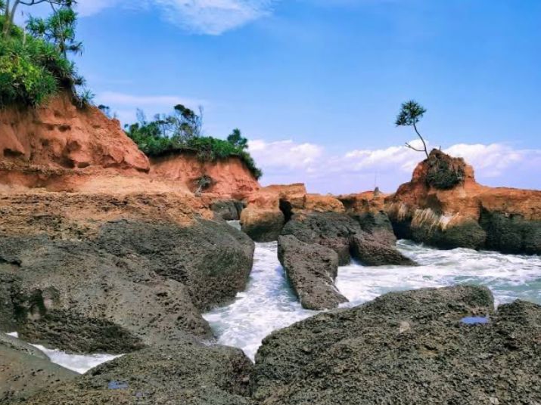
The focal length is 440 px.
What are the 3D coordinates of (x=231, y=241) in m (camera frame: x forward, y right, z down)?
(7.70, -0.69, 0.68)

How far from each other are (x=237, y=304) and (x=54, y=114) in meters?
5.26

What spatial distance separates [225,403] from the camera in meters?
2.48

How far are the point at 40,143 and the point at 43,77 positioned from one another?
1.21 metres

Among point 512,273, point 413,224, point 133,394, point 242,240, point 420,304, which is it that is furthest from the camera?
point 413,224

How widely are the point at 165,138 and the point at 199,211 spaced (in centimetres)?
2779

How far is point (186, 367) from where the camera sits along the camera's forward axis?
295cm

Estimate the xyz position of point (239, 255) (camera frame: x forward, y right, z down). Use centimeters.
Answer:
(763, -54, 91)

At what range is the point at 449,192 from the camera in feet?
55.0

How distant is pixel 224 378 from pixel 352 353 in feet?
2.94

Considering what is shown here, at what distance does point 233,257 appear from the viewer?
7.42 metres

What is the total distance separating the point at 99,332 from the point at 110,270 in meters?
1.09

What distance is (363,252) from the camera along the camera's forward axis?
11.9 m

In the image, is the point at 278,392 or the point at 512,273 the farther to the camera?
the point at 512,273

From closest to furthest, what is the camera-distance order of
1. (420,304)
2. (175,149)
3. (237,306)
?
(420,304) → (237,306) → (175,149)

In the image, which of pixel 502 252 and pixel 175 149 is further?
pixel 175 149

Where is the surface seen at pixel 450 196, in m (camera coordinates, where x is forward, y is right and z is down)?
(16.55, 6.76, -0.21)

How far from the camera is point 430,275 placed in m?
10.5

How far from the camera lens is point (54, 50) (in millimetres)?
8969

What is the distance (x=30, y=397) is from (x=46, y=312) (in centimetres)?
220

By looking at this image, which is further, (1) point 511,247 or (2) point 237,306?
(1) point 511,247

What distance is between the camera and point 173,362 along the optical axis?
3008mm

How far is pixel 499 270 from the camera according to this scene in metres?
11.4
